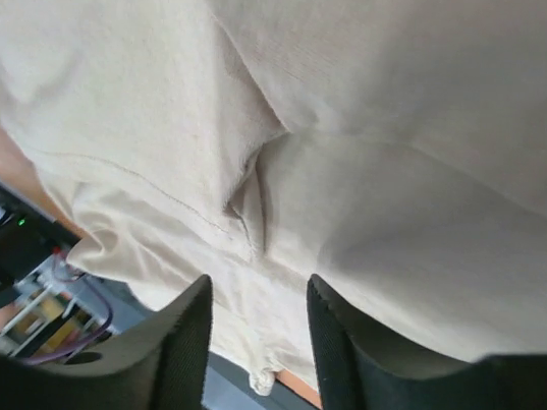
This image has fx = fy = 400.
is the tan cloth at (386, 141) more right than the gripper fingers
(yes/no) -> Yes.
